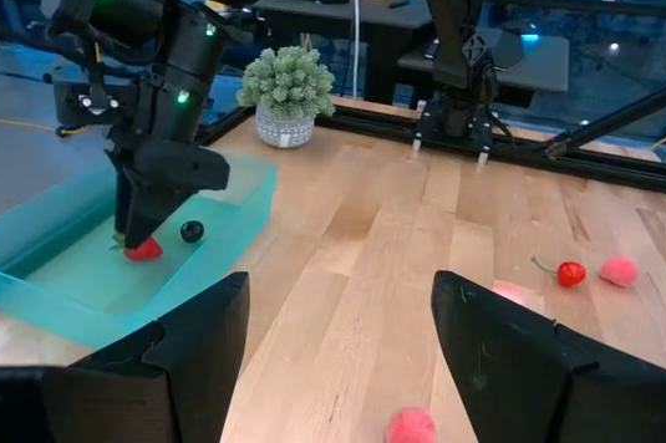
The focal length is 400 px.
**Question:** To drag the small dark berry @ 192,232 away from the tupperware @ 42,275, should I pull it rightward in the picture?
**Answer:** Yes

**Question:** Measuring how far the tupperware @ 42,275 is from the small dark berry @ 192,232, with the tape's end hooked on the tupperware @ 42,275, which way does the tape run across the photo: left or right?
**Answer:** Right

